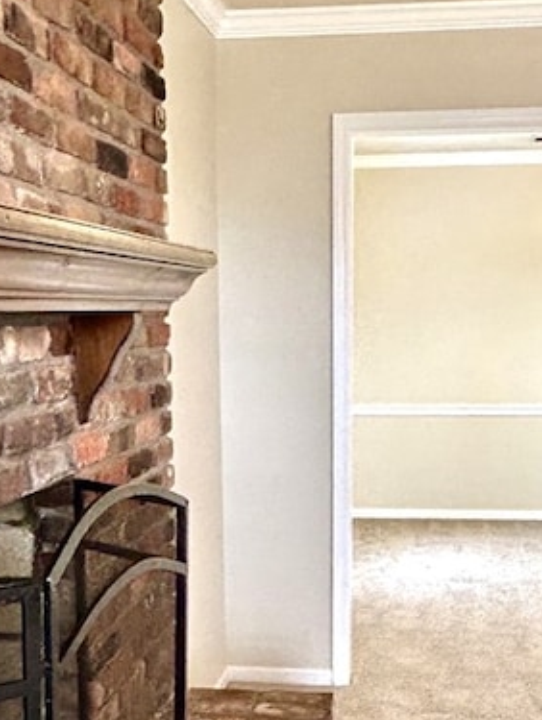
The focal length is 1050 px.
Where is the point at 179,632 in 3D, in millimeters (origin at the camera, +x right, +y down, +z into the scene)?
(-175, 521, 1949)

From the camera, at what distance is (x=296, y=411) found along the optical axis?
3.74 meters

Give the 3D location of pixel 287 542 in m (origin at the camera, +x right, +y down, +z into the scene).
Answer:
(0.06, 0.67, 3.76)

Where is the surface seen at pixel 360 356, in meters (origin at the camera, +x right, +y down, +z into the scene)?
(0.60, -0.01, 7.05)

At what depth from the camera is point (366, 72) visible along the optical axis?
12.0 feet

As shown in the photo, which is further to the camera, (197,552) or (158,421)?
(197,552)

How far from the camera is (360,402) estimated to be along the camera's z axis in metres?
7.01

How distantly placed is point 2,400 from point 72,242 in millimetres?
322

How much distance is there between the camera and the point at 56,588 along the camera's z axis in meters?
1.30

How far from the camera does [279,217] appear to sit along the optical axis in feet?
12.2

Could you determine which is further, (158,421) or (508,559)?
(508,559)

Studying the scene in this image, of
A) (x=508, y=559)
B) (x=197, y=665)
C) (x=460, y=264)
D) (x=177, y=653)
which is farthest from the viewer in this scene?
(x=460, y=264)

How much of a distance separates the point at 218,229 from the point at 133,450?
1.46 m

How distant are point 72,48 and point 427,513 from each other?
5377 mm

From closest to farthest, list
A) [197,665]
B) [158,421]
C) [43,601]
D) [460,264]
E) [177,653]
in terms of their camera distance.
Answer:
[43,601] < [177,653] < [158,421] < [197,665] < [460,264]

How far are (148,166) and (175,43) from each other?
658 mm

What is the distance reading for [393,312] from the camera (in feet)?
23.0

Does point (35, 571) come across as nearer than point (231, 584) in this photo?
Yes

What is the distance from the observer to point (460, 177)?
22.6 ft

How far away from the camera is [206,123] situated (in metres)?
3.57

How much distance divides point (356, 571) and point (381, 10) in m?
2.99

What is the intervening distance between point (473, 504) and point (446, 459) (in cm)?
35

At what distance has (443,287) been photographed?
22.8ft
